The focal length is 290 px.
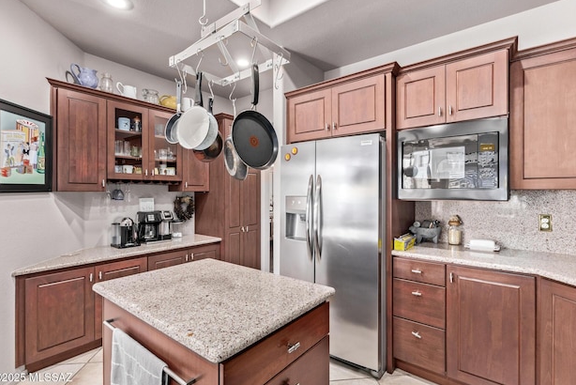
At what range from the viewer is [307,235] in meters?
2.48

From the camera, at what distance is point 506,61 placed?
1.90 metres

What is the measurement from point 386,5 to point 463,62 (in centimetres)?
71

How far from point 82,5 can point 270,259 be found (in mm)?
3407

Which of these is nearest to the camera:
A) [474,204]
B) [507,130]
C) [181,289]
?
[181,289]

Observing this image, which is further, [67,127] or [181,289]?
[67,127]

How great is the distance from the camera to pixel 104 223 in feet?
9.97

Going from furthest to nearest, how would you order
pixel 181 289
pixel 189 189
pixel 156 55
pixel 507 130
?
1. pixel 189 189
2. pixel 156 55
3. pixel 507 130
4. pixel 181 289

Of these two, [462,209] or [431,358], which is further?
[462,209]

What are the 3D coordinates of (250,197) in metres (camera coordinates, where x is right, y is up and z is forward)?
(-0.51, -0.07, 3.94)

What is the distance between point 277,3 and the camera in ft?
7.74

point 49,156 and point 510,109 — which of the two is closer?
point 510,109

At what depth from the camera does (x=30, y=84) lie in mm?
2253

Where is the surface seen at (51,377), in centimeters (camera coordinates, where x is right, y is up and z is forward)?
(-179, -140, 219)

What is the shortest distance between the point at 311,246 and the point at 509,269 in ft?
4.51

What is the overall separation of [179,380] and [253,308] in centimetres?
35

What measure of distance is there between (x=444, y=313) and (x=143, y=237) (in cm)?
296

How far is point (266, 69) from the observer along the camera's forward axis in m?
1.59

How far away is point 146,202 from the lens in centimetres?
334

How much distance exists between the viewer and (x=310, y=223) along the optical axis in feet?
8.05

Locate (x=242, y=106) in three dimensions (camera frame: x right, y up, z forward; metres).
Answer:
(-0.68, 1.29, 4.35)

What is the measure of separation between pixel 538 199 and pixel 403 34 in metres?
1.74

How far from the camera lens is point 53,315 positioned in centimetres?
228
